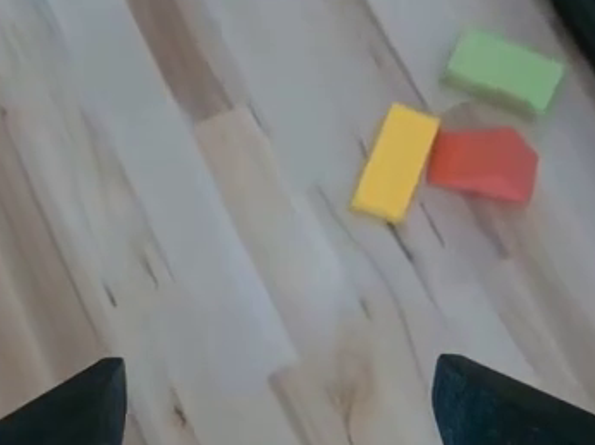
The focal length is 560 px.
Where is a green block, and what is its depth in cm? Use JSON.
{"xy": [504, 73], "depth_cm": 31.0}
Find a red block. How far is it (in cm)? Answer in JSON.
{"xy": [482, 164], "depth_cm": 30.1}
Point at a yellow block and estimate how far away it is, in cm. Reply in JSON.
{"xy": [398, 160], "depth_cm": 30.6}
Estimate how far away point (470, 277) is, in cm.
31.0
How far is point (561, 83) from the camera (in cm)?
32.2
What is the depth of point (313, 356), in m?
0.309
